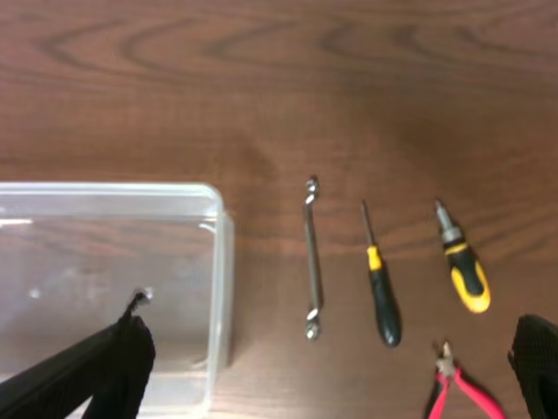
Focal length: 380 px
**Question:** If this photo were turned upside down, which would then appear higher in it: the pliers at (446, 370) or the screwdriver at (467, 275)?
[A] the screwdriver
[B] the pliers
**Answer:** [B] the pliers

**Question:** If the arm reached for the image centre instead of the pliers at (446, 370), which way would it be off from the pliers at (446, 370), right or left?
[A] right
[B] left
**Answer:** [B] left

**Question:** Would the screwdriver at (467, 275) have to move rightward in the picture to reach its centre?
[A] yes
[B] no
**Answer:** [B] no

